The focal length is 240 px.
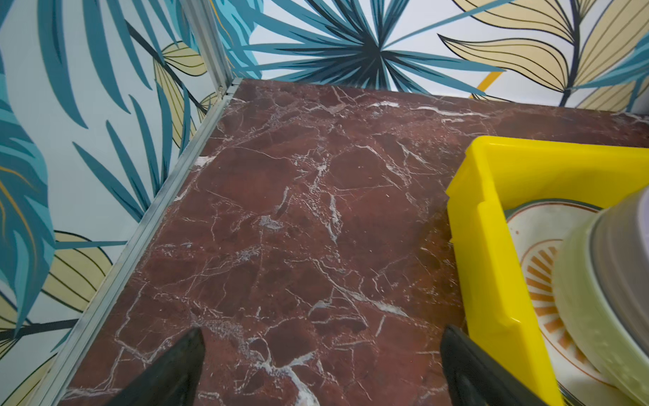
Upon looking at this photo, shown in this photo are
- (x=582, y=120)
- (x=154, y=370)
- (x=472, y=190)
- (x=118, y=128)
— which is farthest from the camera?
(x=582, y=120)

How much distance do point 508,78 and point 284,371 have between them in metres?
0.554

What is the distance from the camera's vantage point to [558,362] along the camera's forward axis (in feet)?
0.654

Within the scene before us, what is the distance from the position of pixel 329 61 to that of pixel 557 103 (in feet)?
1.435

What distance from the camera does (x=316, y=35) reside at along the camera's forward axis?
425 mm

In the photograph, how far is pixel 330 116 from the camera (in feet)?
1.365

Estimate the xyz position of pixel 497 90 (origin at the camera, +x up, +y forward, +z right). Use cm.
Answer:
(19.7, 44.9, 32.6)

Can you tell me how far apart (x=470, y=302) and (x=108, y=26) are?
1.652 feet

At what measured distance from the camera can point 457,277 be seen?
0.270 metres

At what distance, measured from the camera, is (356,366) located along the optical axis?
22.9cm

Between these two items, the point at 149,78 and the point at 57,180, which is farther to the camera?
the point at 149,78

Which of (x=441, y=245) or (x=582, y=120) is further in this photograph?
(x=582, y=120)

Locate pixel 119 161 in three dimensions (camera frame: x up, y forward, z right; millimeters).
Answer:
(53, 321, -279)

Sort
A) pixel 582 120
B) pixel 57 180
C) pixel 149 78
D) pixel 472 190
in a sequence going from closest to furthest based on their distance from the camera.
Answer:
pixel 472 190
pixel 57 180
pixel 149 78
pixel 582 120

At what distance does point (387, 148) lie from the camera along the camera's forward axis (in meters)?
0.375

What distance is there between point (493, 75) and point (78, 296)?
2.309ft

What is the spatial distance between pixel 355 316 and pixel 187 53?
0.484 meters

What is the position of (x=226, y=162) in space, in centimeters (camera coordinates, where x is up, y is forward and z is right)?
(5.8, 36.4, -15.1)

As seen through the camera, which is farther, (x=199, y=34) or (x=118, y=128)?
(x=199, y=34)

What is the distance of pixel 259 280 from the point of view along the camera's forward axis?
0.272 metres

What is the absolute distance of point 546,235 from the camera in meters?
0.261

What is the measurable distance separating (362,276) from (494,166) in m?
0.182

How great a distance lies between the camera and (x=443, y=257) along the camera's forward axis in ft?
0.930
